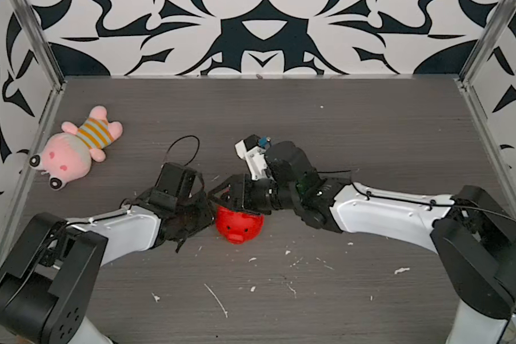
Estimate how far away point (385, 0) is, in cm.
109.2
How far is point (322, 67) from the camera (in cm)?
125.2
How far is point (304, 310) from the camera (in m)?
0.836
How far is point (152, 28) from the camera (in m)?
1.152
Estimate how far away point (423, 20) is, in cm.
113.7
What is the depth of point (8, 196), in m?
1.039
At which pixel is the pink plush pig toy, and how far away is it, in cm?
(70, 154), 97.7 cm
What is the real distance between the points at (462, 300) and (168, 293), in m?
0.548
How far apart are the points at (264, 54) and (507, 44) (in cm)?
62.4
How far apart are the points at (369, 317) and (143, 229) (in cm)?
49.2
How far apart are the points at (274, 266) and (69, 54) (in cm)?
79.3
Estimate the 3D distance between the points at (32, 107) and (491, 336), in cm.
111.2
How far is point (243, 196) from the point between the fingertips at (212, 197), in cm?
11.0
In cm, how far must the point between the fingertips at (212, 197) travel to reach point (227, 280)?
17.8
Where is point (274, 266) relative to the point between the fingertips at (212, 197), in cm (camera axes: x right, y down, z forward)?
12.4, 14.8, 4.2
